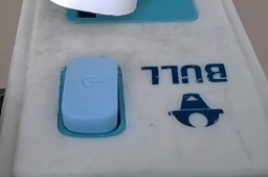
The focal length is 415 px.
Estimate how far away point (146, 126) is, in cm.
7.6
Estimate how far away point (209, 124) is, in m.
0.076
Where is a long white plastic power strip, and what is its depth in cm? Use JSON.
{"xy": [141, 126], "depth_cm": 7.6}
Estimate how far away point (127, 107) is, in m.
0.079
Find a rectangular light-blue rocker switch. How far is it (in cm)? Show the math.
Position in the image: (88, 96)
Edge pixels: (60, 96), (120, 96)
Size in the image = 120 - 60 = 60 px
True size: about 1.1 cm
Depth = focal length * true size / size in the image = 415 * 1.1 / 60 = 7.6 cm
